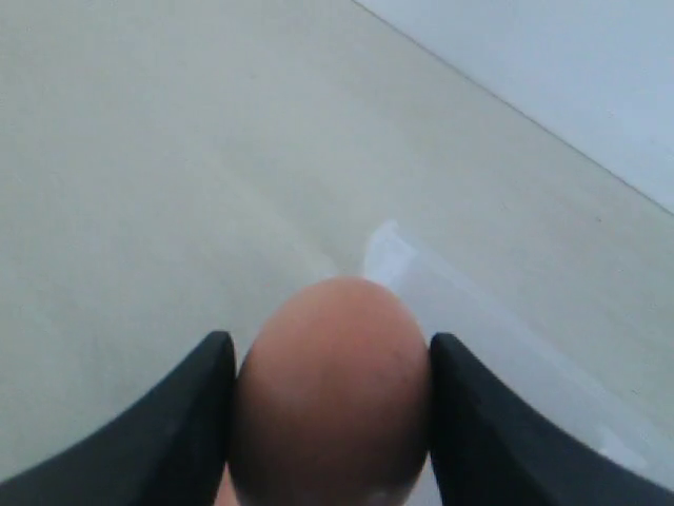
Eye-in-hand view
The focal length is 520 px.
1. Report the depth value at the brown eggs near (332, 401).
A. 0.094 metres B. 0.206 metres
A
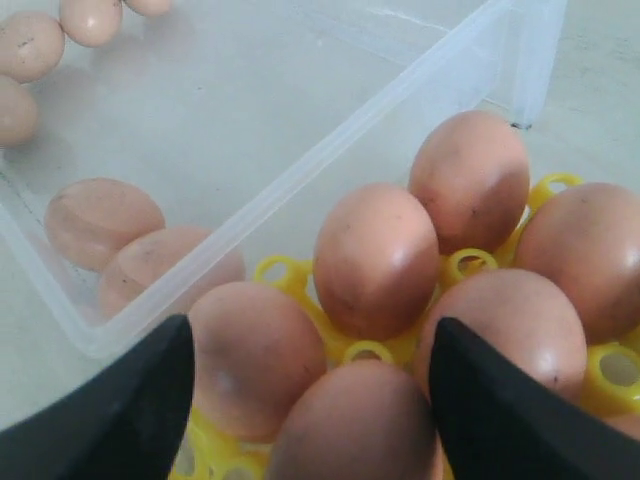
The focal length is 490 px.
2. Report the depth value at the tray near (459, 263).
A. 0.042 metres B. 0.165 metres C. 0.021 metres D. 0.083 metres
B
